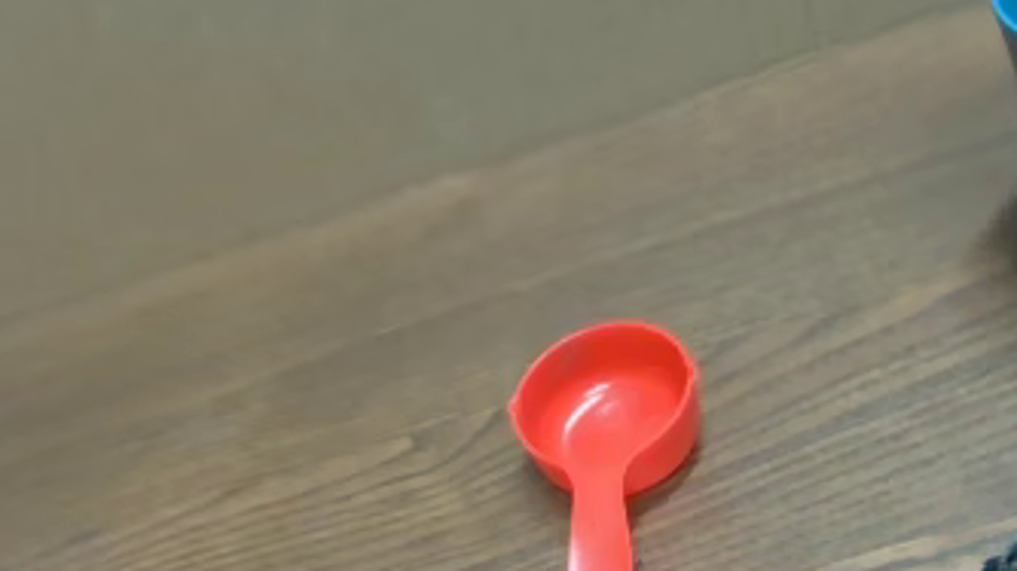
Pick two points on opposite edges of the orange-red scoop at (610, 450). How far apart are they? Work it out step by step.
Physical size ≈ 5.2 cm
Edges: (547, 473), (697, 420)
Apparent size = sqrt((697 - 547)^2 + (473 - 420)^2) = 159 px
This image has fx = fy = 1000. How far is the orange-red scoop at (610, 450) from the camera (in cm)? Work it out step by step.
Distance from the camera = focal length * physical size / apparent size = 1000 * 5.2 / 159 = 32.7 cm
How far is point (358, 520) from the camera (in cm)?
37.3
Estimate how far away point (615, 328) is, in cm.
35.6
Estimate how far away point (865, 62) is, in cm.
55.1
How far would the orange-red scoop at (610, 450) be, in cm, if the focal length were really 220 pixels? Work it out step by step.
Distance from the camera = focal length * physical size / apparent size = 220 * 5.2 / 159 = 7.2 cm
